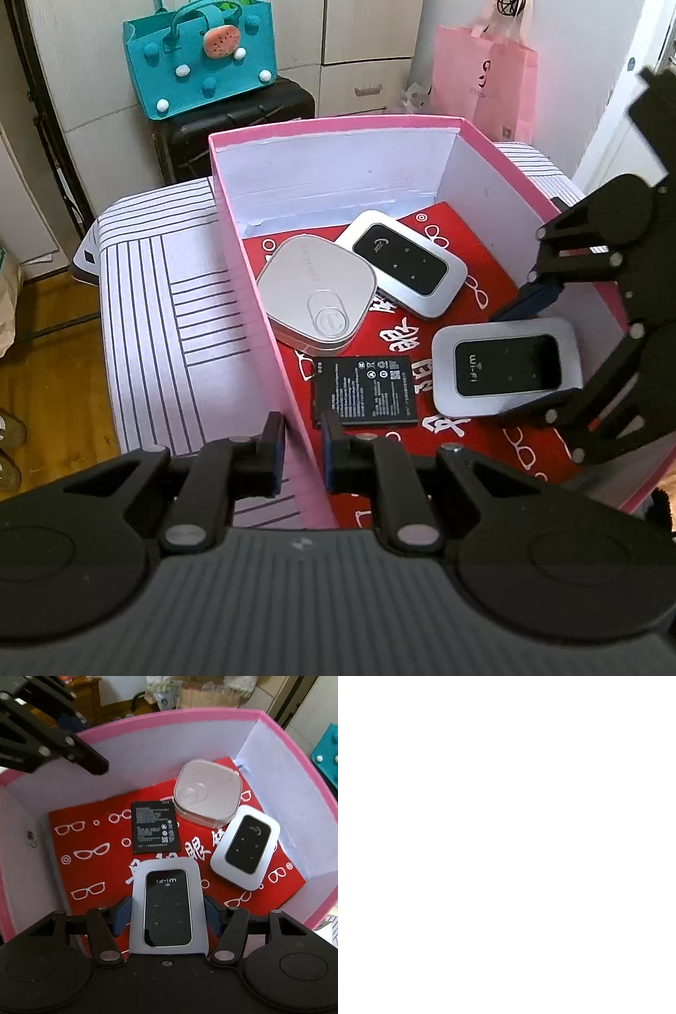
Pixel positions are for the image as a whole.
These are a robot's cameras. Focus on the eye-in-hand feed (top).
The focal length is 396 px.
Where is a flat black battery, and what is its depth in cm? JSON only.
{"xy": [363, 391], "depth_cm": 24.1}
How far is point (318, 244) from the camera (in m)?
0.28
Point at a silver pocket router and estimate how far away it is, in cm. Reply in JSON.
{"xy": [403, 262], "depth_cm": 28.8}
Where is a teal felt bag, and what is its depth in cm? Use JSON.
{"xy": [202, 58], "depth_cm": 63.7}
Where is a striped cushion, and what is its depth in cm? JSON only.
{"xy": [167, 318], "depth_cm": 28.5}
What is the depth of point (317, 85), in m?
1.01
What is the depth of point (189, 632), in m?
0.04
